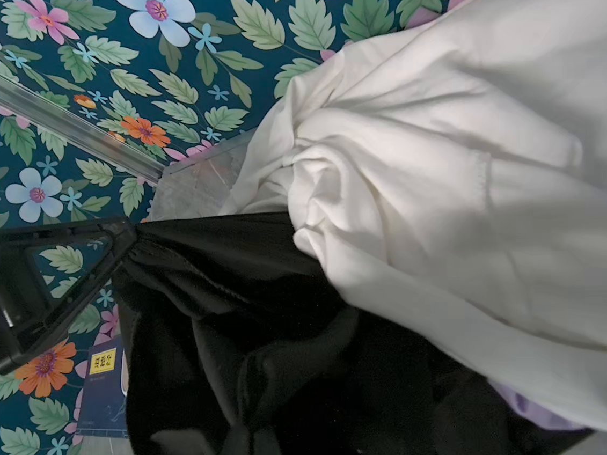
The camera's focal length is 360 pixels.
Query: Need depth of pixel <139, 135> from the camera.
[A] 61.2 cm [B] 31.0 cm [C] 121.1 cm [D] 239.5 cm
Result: A
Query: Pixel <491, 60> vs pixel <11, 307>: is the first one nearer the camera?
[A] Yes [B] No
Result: B
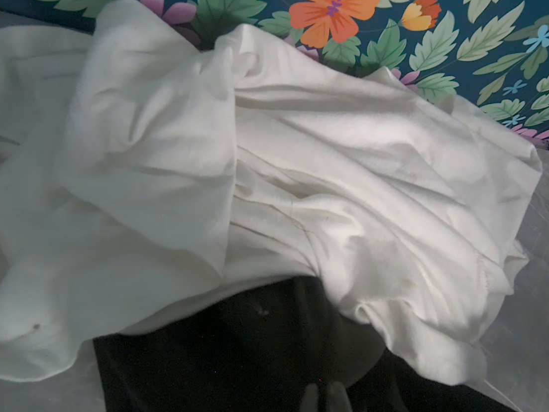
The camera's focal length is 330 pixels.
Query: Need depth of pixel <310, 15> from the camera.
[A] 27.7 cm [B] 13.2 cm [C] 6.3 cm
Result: A
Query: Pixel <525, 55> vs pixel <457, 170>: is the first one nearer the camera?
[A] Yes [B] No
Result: B
